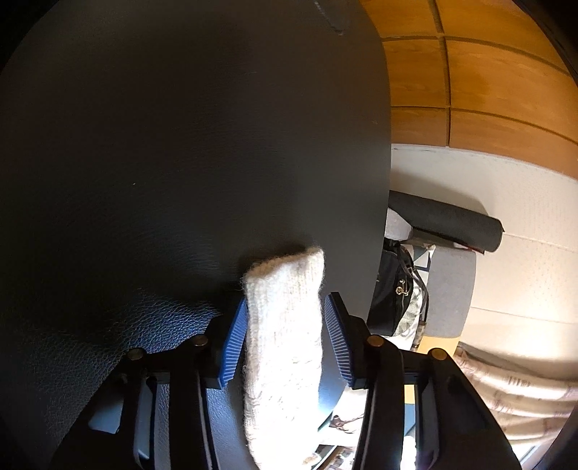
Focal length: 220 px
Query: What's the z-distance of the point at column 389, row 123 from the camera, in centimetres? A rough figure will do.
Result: Looks like 35 cm.
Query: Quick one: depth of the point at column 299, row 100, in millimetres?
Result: That's 141 mm.
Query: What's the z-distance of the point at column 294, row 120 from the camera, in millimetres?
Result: Depth: 140 mm.
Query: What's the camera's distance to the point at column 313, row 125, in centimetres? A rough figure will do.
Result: Its depth is about 16 cm.
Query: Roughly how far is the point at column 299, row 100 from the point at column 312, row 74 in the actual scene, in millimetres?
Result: It's about 37 mm.
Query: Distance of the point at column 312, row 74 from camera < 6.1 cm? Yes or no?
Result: No
